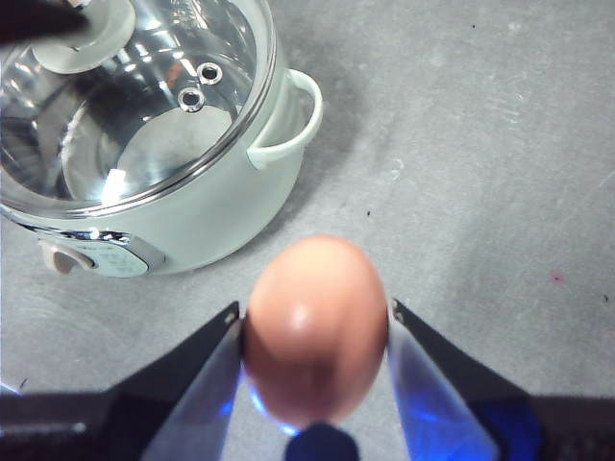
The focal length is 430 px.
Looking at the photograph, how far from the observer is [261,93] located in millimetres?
289

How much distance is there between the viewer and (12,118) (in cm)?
36.0

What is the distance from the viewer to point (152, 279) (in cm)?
39.3

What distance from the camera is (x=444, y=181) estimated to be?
1.296ft

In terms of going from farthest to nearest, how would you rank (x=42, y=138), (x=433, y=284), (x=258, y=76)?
(x=42, y=138) > (x=433, y=284) > (x=258, y=76)

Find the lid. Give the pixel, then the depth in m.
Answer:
[135,126], 0.441 m

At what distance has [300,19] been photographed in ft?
1.632

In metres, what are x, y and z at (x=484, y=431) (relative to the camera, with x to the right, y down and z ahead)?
(0.028, 0.033, 0.071)

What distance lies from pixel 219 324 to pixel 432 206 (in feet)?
1.015

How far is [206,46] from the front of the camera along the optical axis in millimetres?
388

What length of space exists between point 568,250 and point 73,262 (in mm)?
387

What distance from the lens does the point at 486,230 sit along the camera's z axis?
37.2cm

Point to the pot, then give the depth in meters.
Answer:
(193, 226), 0.308 meters

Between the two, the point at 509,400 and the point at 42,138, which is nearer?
the point at 509,400

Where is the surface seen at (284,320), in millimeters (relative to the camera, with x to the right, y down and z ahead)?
(-8, 23, 110)

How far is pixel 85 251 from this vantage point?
0.306 meters

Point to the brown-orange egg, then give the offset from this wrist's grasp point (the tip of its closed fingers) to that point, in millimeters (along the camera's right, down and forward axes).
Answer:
(316, 327), offset (1, -1, -26)

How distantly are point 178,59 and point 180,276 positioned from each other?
203mm

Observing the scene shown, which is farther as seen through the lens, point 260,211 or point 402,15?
point 402,15

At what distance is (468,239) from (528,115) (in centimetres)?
14.1
